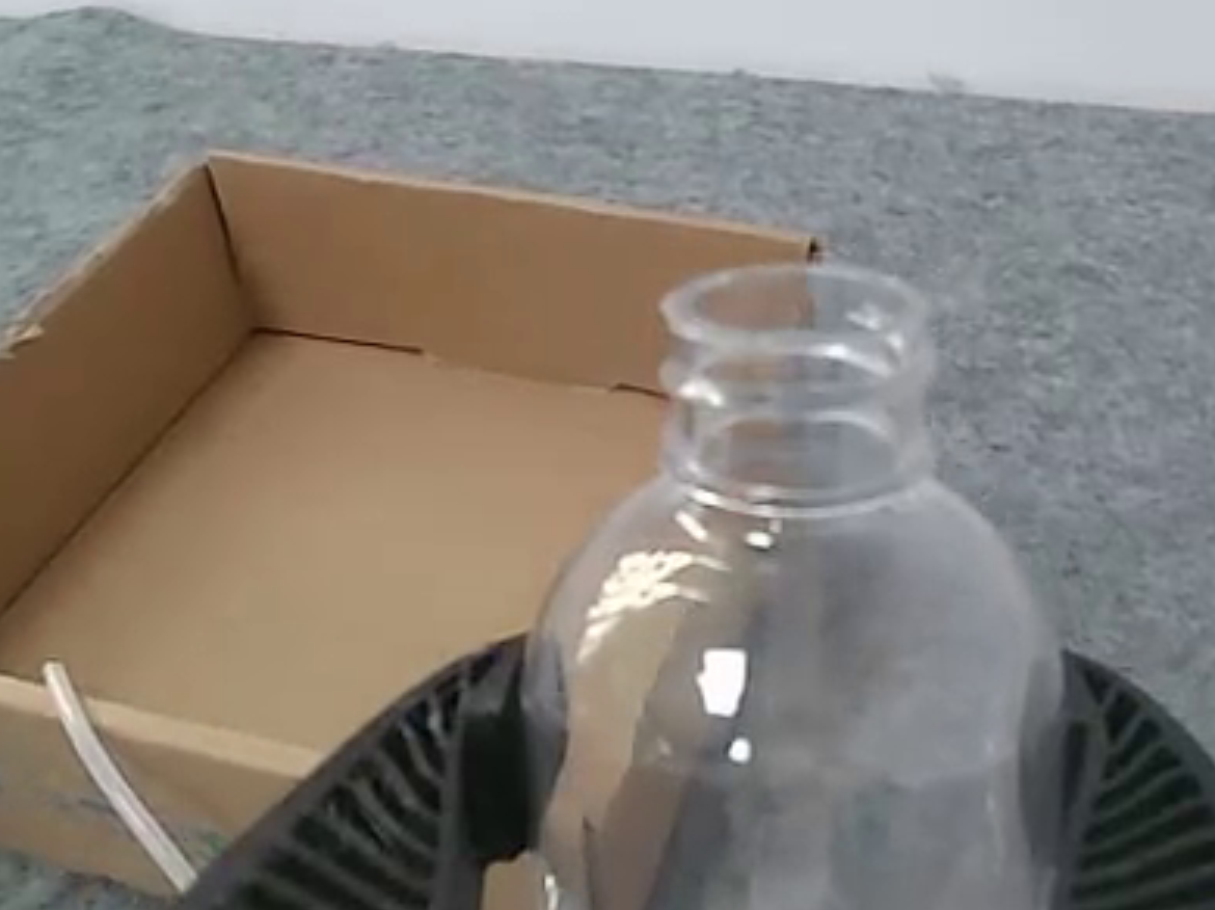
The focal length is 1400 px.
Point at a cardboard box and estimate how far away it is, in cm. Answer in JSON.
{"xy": [291, 456], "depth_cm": 32.9}
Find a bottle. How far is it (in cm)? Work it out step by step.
Pixel: (799, 671)
Opposite edges: (524, 702), (1060, 702)
Size in pixels = 1060 - 524 = 536 px
True size ~ 4.3 cm
Depth = focal length * true size / size in pixels = 1400 * 4.3 / 536 = 11.2 cm
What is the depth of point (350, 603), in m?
0.295
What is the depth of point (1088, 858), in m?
0.098
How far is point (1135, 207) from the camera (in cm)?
40.5
